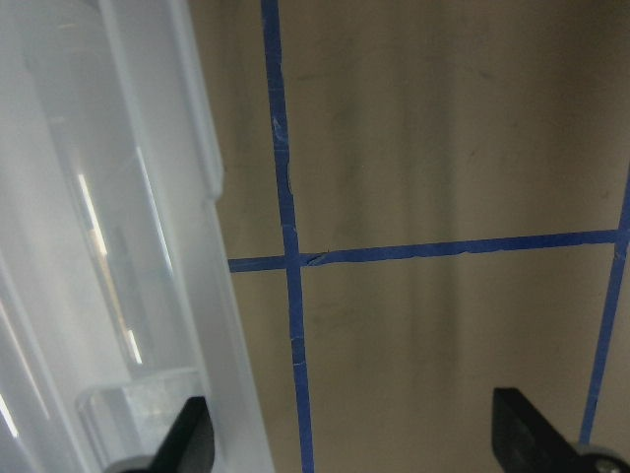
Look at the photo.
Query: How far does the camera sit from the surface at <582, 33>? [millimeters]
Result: Somewhere near 277 mm.
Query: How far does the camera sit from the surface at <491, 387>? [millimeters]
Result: Somewhere near 366 mm.
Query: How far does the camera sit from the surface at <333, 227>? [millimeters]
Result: Somewhere near 311 mm.
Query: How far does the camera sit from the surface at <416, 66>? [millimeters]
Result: Somewhere near 278 mm.
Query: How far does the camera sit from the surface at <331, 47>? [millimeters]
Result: Somewhere near 272 mm.
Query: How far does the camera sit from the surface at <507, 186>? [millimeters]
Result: Somewhere near 308 mm.
